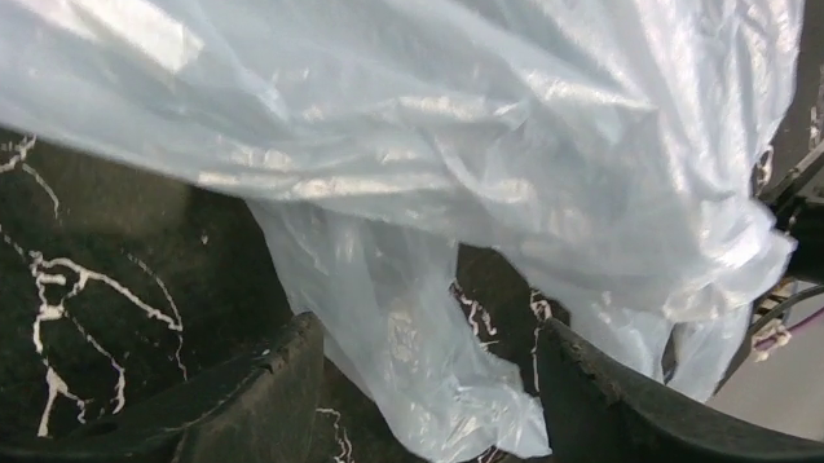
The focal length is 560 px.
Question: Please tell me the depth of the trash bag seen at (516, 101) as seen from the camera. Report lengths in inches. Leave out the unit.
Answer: 5.7

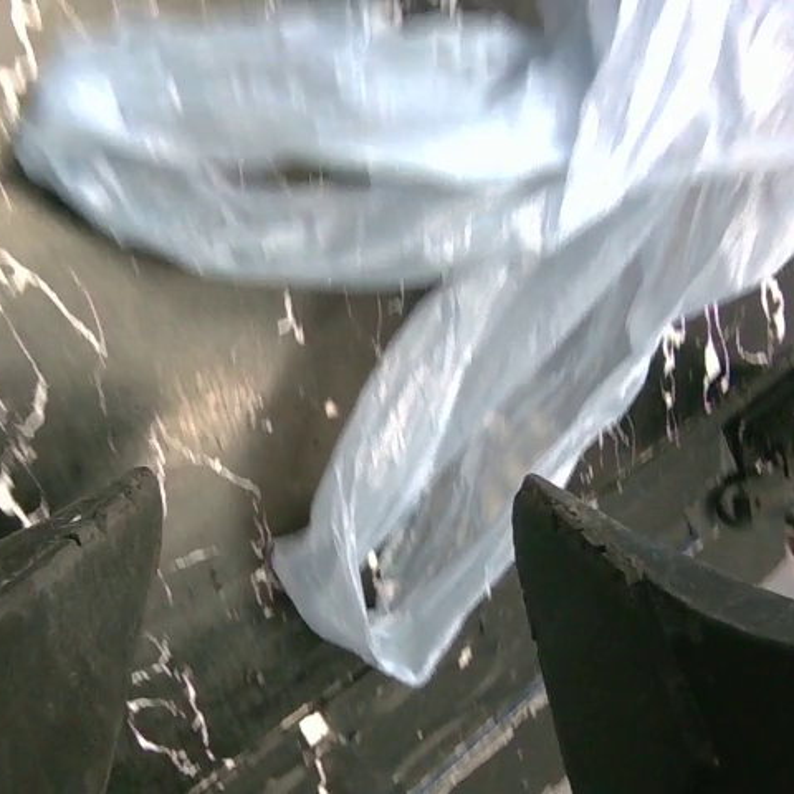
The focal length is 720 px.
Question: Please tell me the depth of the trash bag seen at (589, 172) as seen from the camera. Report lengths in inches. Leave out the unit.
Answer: 7.4

